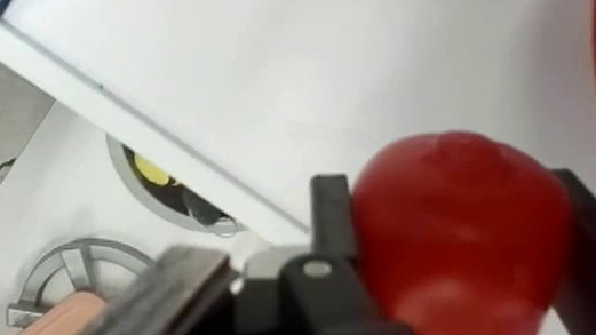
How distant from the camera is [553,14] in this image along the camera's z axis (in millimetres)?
211

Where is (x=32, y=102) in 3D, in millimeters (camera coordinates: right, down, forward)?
(-353, -87, 1116)

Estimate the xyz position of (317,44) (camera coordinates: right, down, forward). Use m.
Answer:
(0.005, -0.032, 0.218)

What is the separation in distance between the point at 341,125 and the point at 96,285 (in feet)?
1.629

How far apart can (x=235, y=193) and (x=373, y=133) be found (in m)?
0.042

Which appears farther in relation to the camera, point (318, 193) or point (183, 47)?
point (183, 47)

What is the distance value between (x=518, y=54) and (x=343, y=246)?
0.336 ft

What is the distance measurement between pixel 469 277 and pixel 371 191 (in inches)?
0.97

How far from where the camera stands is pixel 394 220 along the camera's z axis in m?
0.147

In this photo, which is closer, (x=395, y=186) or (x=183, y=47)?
(x=395, y=186)

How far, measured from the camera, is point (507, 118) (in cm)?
22.0

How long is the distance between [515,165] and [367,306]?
2.15 inches

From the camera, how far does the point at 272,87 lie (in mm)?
222

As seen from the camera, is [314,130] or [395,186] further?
[314,130]

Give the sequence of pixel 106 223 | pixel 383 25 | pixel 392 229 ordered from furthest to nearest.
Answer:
pixel 106 223
pixel 383 25
pixel 392 229

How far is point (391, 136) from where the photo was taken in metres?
0.224

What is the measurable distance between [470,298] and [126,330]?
59mm

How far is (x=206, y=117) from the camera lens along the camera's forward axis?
0.226 metres

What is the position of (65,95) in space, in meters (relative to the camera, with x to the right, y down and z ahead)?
(-0.062, -0.019, 0.224)

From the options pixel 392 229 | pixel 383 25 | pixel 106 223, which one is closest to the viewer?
pixel 392 229

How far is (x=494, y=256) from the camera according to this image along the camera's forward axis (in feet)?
0.467

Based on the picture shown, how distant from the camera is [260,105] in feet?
0.735

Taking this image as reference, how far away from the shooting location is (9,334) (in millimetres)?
704
